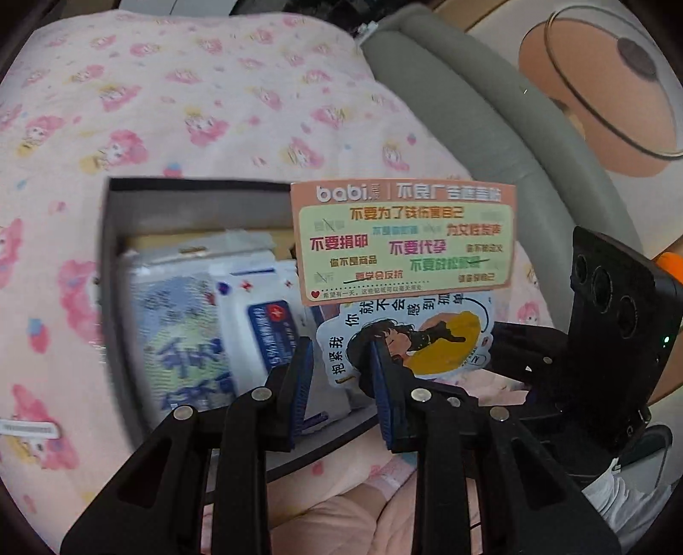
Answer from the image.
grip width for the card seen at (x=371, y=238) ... 5.0 centimetres
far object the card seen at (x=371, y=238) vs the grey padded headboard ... the grey padded headboard
